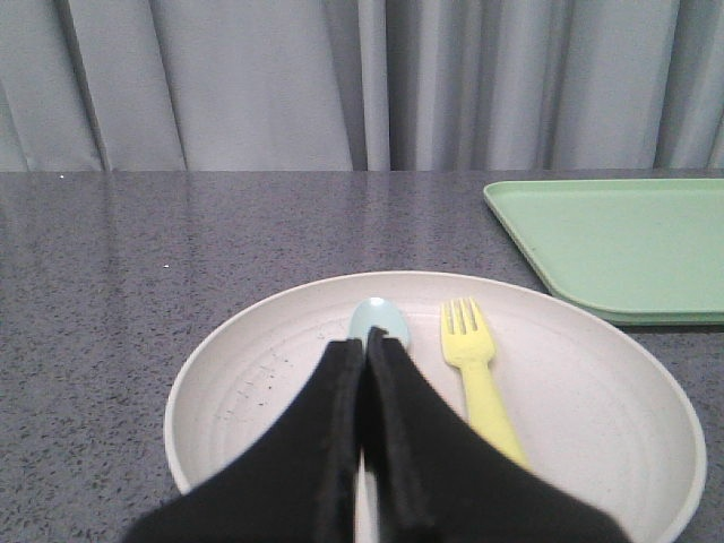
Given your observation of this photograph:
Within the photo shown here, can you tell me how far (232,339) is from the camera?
0.860ft

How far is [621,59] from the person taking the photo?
2.011ft

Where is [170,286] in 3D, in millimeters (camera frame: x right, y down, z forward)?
(-128, 27, 369)

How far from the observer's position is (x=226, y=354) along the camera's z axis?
25.6 centimetres

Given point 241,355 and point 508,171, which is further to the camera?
point 508,171

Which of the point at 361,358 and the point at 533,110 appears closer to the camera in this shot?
the point at 361,358

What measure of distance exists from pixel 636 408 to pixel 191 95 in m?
0.55

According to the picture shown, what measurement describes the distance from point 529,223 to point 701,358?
20.1cm

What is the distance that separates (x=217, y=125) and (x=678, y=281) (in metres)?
0.48

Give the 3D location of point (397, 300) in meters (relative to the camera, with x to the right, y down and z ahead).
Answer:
(0.020, 0.031, 0.320)

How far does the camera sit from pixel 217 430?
22.5 centimetres

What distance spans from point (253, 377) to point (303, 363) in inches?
1.09

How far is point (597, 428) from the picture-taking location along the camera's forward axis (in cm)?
23.5

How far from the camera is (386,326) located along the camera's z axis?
0.980ft

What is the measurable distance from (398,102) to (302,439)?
1.964 ft

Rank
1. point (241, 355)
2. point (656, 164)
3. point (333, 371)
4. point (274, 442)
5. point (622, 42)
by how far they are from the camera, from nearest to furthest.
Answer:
point (274, 442) < point (333, 371) < point (241, 355) < point (622, 42) < point (656, 164)

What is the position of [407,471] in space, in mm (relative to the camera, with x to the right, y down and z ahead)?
(6, 28, 70)

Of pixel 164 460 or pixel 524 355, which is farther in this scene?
pixel 524 355

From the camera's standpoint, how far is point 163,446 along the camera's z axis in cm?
23.0

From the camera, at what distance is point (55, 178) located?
0.62 metres

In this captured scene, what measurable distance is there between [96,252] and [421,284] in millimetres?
258

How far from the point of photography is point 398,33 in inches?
24.24

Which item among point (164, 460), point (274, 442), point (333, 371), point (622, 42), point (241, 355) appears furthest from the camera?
point (622, 42)
